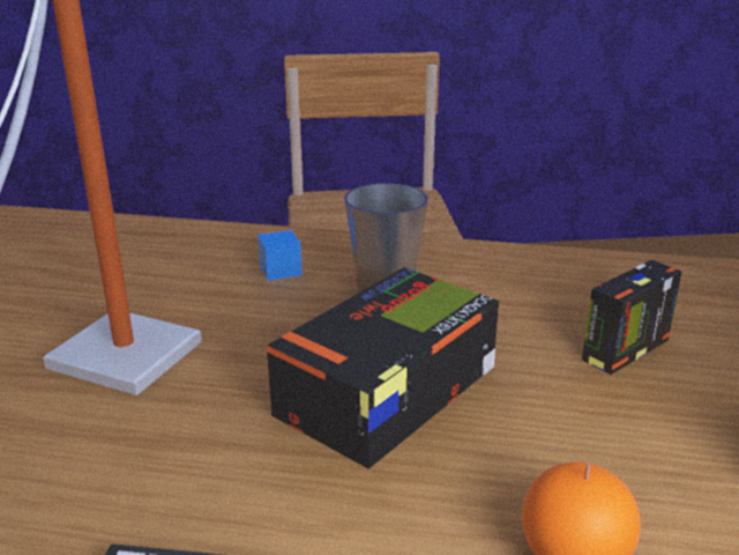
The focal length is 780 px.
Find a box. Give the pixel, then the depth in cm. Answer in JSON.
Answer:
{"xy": [381, 363], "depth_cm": 55.0}

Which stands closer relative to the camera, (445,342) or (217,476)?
(217,476)

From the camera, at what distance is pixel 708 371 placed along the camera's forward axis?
65.6cm

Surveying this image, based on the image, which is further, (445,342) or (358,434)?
(445,342)

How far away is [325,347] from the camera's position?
570 mm

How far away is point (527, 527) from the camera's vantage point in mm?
456

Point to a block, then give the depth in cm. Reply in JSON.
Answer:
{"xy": [280, 254], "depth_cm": 79.9}

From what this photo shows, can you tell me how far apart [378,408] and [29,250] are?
527mm

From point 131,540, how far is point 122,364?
0.605 ft

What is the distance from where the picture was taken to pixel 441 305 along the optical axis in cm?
62.4

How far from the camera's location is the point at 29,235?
0.911 m

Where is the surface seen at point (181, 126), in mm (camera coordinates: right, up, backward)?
(-651, 523, -2723)

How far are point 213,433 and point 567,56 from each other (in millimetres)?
2481

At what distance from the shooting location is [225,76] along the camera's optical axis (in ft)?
8.734

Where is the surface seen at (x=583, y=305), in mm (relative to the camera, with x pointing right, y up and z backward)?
(208, -27, -758)

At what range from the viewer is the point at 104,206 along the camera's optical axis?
1.999ft

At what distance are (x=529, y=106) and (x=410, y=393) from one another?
2426 millimetres

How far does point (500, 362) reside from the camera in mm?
670
